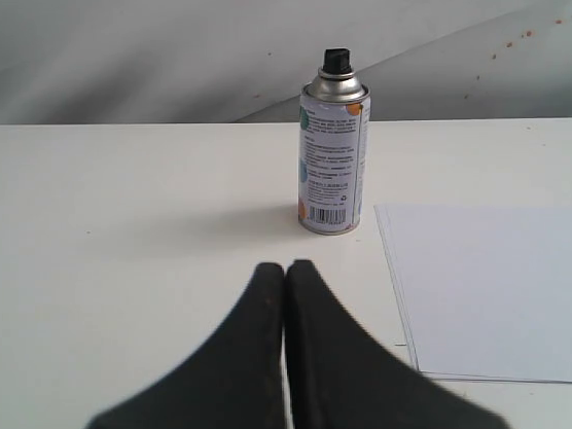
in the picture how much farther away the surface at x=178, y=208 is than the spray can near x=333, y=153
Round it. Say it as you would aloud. Three inches
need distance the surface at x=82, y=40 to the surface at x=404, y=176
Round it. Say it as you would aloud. Twenty inches
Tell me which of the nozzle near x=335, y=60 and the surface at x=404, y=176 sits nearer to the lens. The nozzle near x=335, y=60
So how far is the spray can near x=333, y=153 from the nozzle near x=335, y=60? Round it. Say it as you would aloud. Three inches
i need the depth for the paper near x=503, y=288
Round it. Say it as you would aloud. Sixteen inches
